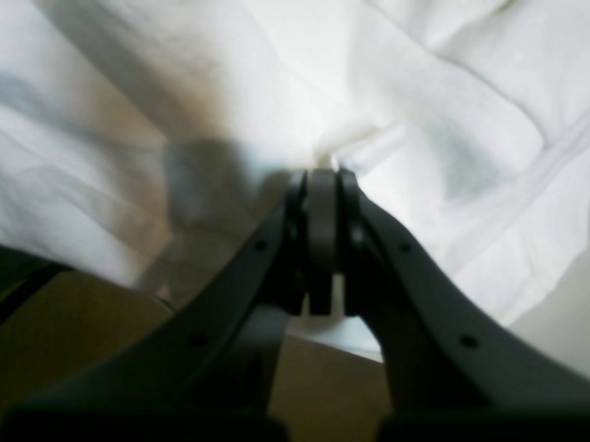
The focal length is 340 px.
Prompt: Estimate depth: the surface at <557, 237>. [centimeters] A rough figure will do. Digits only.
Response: 13

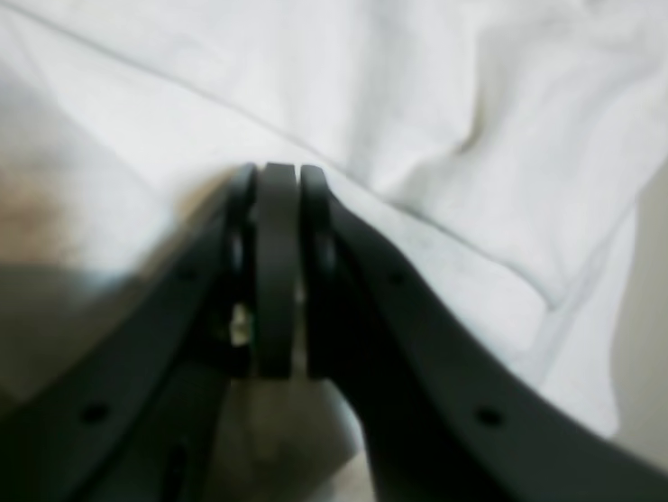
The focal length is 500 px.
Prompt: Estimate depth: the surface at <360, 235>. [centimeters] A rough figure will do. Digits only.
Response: 9

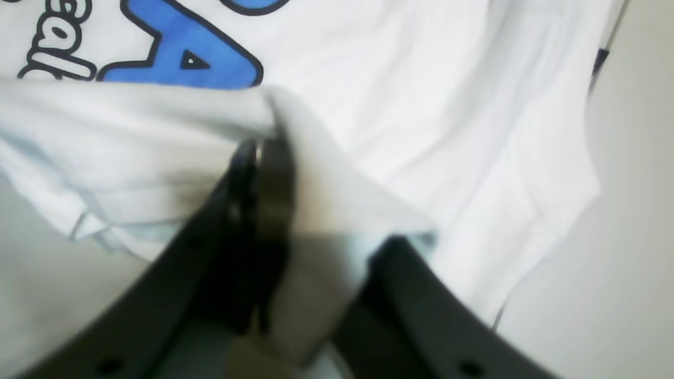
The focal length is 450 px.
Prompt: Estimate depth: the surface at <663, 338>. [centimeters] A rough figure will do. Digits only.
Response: 20

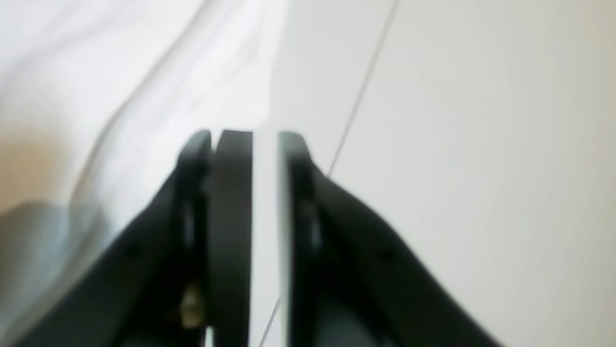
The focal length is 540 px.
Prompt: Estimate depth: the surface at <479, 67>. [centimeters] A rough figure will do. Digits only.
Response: 34

